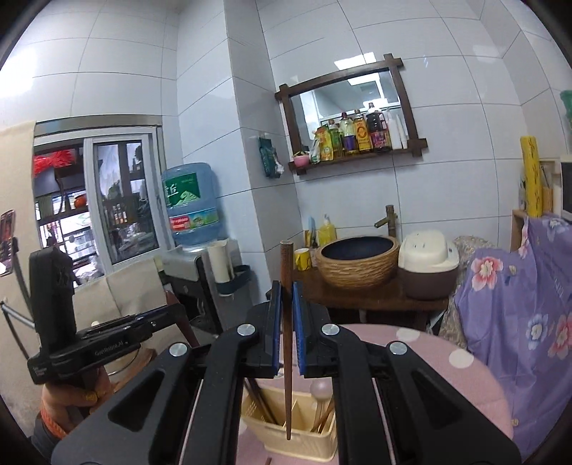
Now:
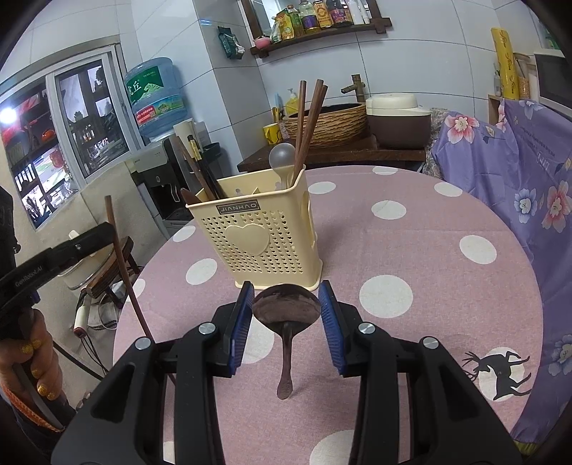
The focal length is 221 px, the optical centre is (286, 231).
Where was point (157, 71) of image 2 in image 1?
[195, 179]
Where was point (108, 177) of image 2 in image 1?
[135, 270]
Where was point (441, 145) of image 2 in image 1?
[465, 294]
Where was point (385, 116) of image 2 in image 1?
[416, 272]
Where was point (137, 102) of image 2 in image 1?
[172, 206]
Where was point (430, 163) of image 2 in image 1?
[452, 310]
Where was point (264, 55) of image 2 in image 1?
[301, 172]
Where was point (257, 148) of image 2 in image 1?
hidden
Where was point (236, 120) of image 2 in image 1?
[269, 246]
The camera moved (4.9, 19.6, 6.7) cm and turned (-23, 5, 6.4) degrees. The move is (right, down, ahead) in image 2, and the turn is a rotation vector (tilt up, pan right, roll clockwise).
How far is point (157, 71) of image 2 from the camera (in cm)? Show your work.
Match in image 1: (195, 179)
Lens distortion: too large to triangulate
Depth by eye ≈ 65.9 cm
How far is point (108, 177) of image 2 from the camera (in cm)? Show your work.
Match in image 1: (135, 270)
Lens distortion: too large to triangulate
Depth by eye ≈ 80.8 cm
